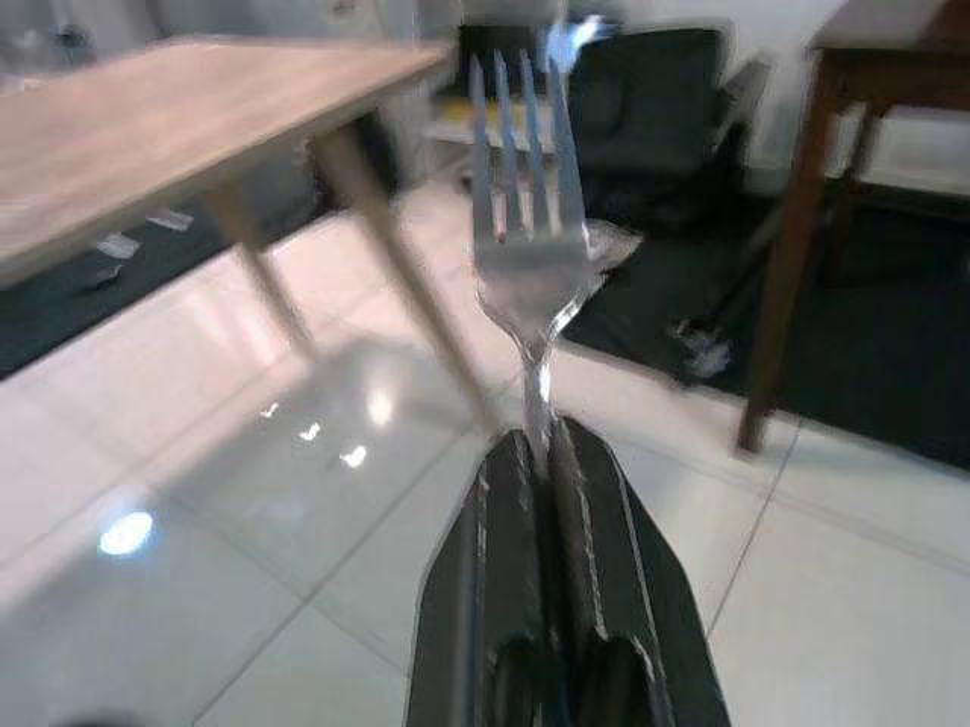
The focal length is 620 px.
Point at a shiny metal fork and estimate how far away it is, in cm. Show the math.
Pixel: (537, 273)
Endpoints: (477, 271), (589, 252)
Apparent size = √((589 - 477)² + (271 - 252)²) = 114 px
True size ≈ 2.2 cm
Distance from the camera = focal length × true size / apparent size = 620 × 2.2 / 114 = 12.0 cm
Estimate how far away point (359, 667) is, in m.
0.814
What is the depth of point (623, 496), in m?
0.079
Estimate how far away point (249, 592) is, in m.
0.914
